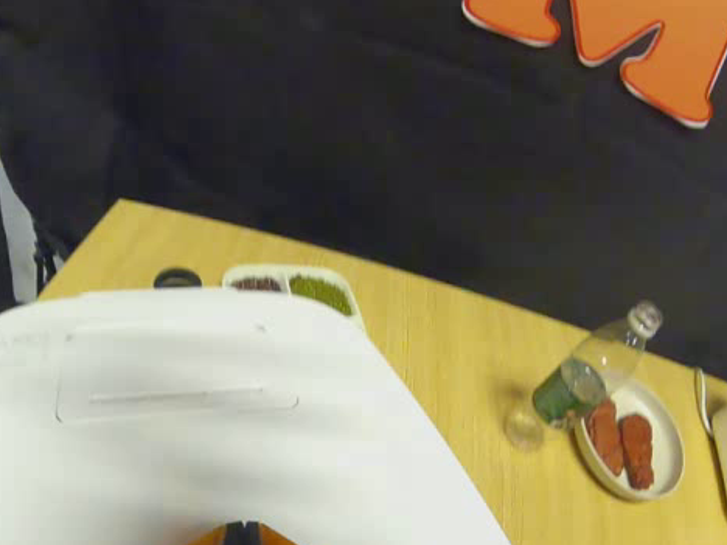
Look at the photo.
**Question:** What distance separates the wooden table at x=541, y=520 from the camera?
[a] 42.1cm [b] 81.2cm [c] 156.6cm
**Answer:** [a] 42.1cm

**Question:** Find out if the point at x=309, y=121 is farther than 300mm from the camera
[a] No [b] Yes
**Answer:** [b] Yes

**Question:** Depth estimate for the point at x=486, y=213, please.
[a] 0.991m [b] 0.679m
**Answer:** [b] 0.679m

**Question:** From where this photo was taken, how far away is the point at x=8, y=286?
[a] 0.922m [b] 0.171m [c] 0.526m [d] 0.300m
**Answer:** [a] 0.922m

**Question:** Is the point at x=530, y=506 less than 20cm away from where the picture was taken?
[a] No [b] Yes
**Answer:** [a] No

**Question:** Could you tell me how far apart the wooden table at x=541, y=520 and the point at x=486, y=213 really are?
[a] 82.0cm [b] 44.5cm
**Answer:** [b] 44.5cm

